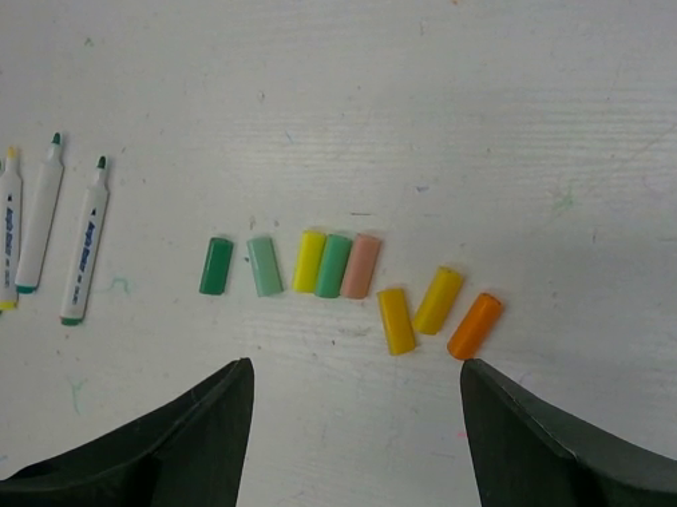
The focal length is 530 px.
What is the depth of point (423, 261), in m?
0.245
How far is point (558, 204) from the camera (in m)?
0.219
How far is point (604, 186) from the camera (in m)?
0.211
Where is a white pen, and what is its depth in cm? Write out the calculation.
Pixel: (97, 195)
Endpoints: (69, 326), (104, 158)
Size in pixels = sqrt((104 - 69)^2 + (326 - 158)^2) = 172 px
Physical size ≈ 11.1 cm
Depth = focal length * physical size / size in pixels = 530 * 11.1 / 172 = 34.2 cm
